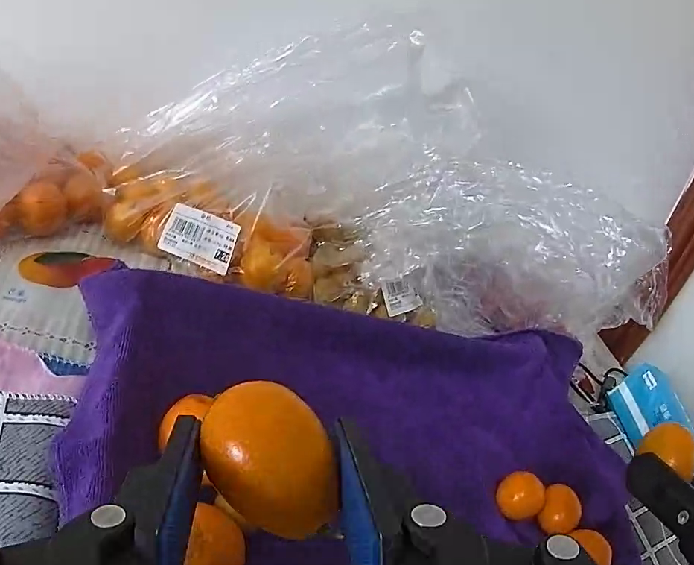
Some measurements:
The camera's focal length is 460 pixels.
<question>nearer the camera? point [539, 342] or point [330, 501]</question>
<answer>Point [330, 501]</answer>
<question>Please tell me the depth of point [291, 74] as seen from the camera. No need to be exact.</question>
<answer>Roughly 0.30 m</answer>
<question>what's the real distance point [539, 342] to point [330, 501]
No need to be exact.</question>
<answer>Roughly 0.33 m</answer>
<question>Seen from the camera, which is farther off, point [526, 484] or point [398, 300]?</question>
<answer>Point [398, 300]</answer>
